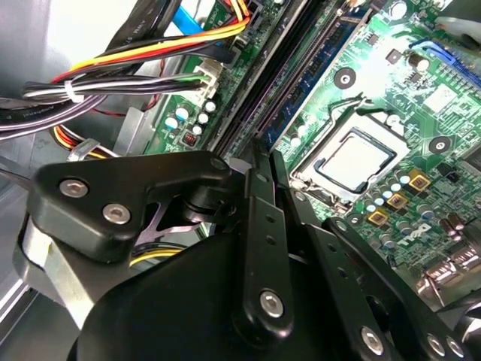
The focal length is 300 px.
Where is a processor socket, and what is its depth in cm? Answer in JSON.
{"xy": [361, 148], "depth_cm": 18.3}
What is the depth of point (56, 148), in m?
0.18
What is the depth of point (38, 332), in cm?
19.6
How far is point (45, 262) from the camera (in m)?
0.08
